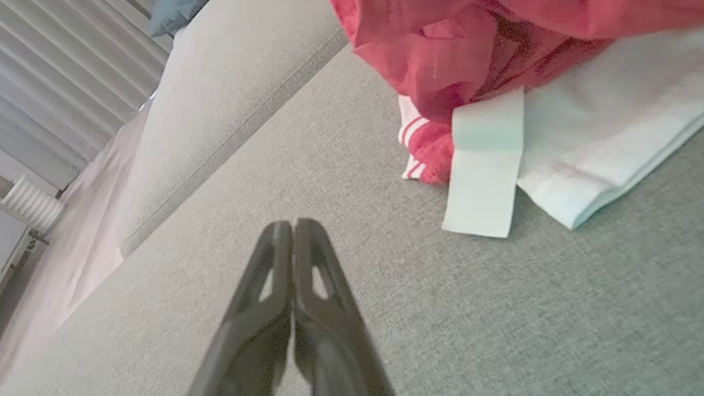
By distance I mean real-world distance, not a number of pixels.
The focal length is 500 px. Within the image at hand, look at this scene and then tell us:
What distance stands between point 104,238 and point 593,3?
2.32m

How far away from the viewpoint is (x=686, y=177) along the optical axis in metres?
0.17

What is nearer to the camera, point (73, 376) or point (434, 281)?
point (434, 281)

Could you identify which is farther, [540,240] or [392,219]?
[392,219]

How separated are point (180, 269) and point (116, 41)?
149.00 inches

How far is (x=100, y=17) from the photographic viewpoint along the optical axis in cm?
344.5

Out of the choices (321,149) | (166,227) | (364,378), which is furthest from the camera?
(166,227)

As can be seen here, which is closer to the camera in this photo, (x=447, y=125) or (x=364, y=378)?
(x=364, y=378)

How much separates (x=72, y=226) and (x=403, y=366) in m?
3.08

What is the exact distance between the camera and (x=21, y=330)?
217.1cm

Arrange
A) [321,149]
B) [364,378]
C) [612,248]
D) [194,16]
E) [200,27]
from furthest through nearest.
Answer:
1. [194,16]
2. [200,27]
3. [321,149]
4. [612,248]
5. [364,378]

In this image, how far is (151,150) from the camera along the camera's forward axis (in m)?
0.80

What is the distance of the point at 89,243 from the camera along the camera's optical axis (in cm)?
228.8

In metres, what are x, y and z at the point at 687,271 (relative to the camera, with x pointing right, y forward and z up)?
(0.094, 0.152, -0.021)

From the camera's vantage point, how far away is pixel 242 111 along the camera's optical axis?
0.66 meters

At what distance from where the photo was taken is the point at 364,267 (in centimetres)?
22.8

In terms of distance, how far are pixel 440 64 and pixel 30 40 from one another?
415.9 centimetres

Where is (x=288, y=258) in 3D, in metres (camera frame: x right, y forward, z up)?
(-0.012, 0.092, -0.011)

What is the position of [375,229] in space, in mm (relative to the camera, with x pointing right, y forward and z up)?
(11, 239, -15)

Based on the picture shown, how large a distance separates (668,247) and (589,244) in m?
0.02

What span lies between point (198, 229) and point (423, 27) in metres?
0.26

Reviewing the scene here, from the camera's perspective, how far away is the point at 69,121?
375.9cm

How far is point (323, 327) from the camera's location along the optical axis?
0.255 ft
